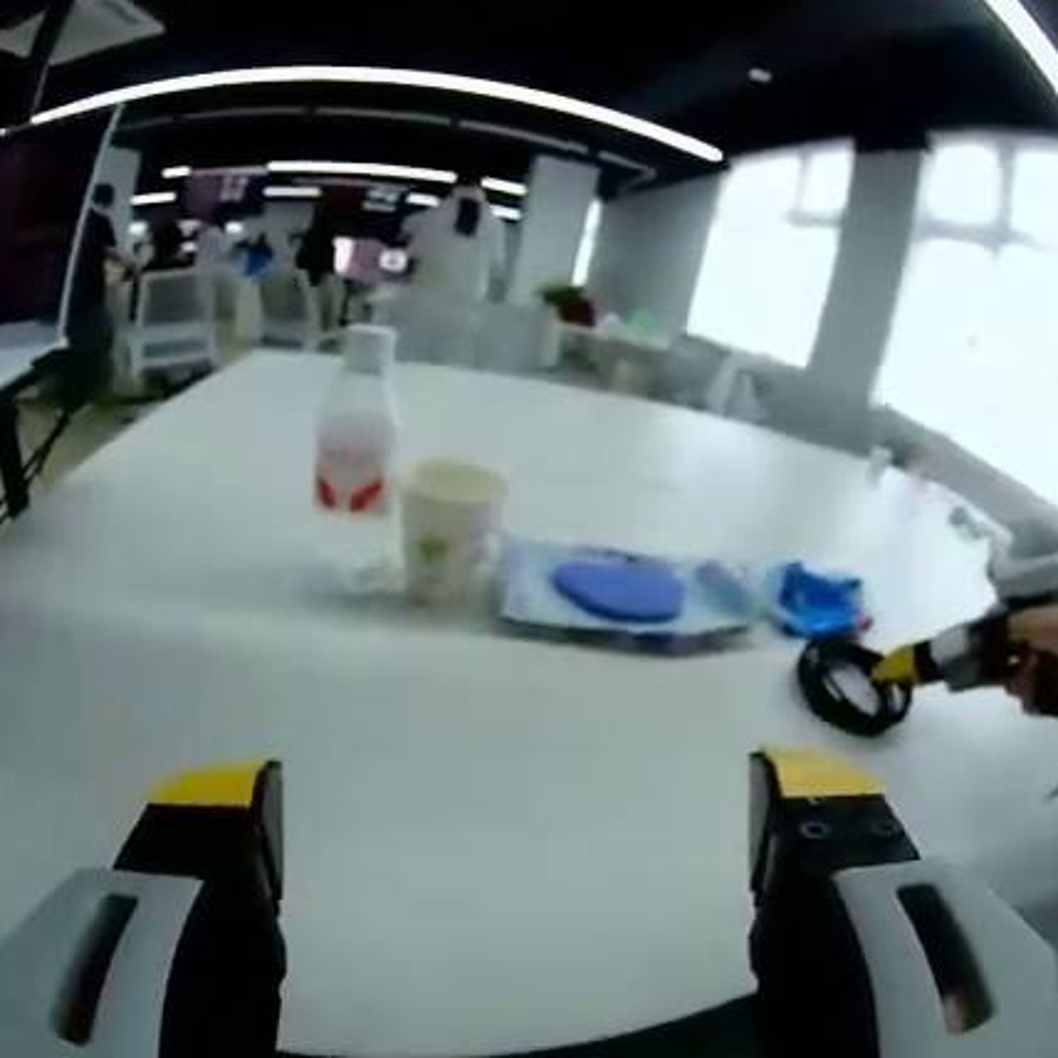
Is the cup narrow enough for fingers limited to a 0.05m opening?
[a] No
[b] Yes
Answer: a
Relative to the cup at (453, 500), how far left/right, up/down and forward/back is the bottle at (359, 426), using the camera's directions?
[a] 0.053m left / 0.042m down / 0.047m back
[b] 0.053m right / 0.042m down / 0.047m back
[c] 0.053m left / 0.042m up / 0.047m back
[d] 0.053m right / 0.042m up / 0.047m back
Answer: c
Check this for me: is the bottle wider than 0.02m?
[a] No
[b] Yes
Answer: b
